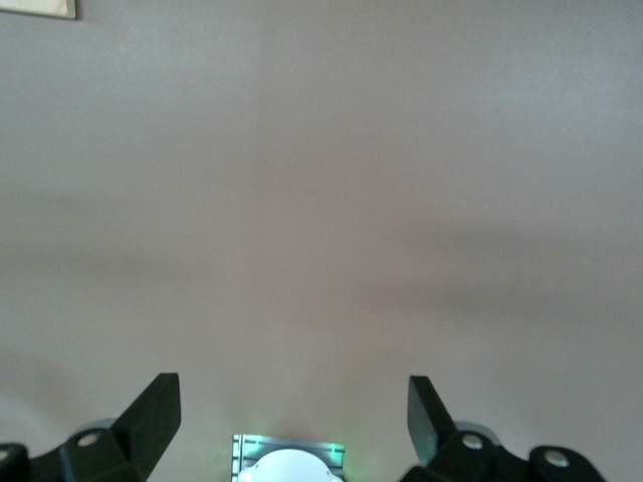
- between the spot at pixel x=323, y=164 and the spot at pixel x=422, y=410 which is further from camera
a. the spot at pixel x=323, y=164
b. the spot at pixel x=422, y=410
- a.
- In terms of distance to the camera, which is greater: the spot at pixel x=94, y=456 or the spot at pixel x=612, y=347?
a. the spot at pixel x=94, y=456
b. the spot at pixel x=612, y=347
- b.
